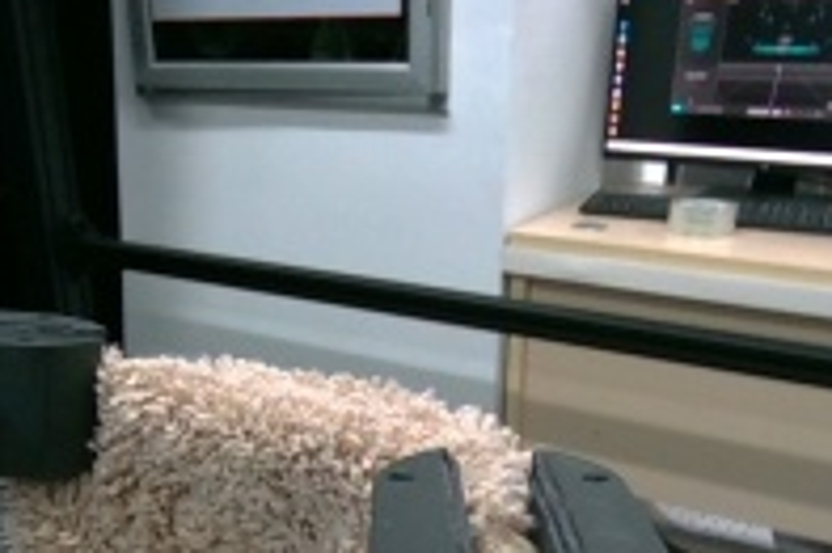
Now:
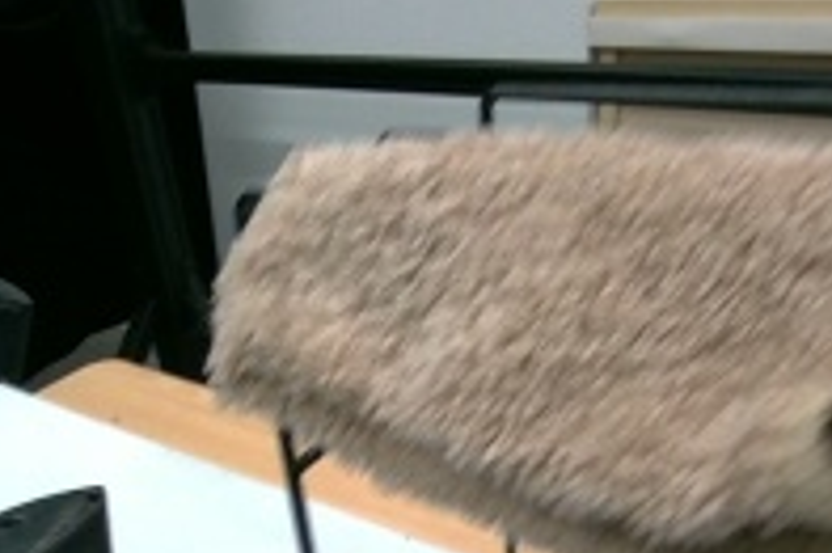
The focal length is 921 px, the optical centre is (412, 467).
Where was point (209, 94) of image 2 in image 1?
[135, 283]
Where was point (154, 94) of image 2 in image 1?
[85, 276]
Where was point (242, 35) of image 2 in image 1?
[175, 234]
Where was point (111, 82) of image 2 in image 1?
[43, 264]
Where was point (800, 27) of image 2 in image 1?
[685, 277]
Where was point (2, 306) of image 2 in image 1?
moved
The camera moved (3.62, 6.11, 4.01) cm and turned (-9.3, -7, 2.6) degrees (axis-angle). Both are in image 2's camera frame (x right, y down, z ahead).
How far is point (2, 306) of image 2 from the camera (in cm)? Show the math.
In image 1: it moved, so can't triangulate
Estimated depth ≈ 22.1 cm
